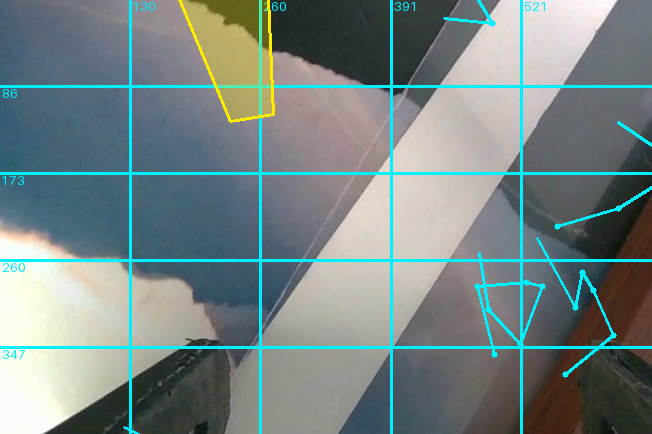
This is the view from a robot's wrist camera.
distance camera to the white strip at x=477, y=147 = 0.116 m.
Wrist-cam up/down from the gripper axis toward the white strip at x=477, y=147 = Up.
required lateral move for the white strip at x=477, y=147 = Right.
